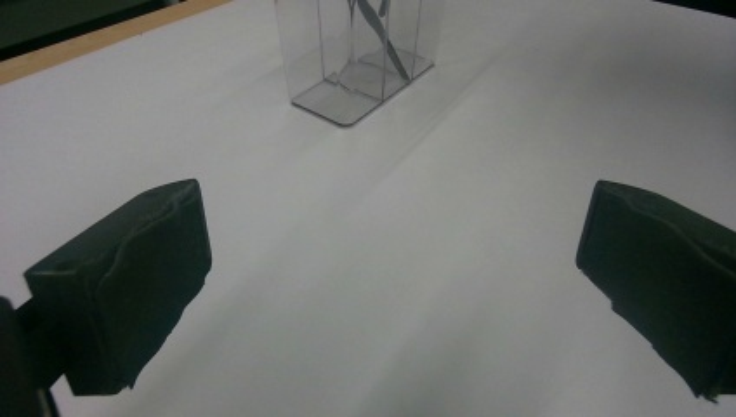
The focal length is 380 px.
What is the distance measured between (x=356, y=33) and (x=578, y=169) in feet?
0.537

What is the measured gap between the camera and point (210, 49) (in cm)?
34.9

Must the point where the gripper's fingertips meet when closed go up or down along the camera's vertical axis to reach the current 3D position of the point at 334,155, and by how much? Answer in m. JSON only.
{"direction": "up", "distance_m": 0.030}

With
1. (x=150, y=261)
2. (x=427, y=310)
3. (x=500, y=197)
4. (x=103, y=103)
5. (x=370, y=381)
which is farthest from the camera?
(x=103, y=103)

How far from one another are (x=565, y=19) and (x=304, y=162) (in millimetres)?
349

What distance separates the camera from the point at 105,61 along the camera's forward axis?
0.331 meters

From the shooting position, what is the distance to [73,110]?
281mm

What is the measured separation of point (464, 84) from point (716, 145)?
7.03 inches

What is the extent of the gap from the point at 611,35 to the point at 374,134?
0.296 m

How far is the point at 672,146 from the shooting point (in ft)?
0.841

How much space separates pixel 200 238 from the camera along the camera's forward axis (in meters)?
0.075

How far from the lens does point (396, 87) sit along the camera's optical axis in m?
0.293

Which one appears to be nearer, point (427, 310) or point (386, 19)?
point (427, 310)

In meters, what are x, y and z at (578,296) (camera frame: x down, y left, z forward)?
(0.042, -0.100, 0.179)

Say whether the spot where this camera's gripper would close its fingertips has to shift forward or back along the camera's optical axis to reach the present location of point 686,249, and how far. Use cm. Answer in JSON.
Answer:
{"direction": "back", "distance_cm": 4.9}

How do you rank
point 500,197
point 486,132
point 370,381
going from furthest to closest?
point 486,132, point 500,197, point 370,381

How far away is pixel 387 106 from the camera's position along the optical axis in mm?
287

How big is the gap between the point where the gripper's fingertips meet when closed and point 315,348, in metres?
0.088

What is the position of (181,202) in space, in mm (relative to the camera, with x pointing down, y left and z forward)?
(-1, 35, 71)

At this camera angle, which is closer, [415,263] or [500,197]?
[415,263]

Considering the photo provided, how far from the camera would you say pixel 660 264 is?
0.063 metres

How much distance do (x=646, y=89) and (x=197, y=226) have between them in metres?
0.366

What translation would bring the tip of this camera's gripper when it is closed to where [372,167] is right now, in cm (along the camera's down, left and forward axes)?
(-2.2, 0.2, 13.3)

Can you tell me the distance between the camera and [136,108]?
28.4 centimetres

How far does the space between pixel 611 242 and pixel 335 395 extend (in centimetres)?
11.7

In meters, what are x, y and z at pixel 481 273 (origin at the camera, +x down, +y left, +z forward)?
(0.032, -0.056, 0.187)

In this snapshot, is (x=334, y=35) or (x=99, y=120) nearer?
(x=334, y=35)
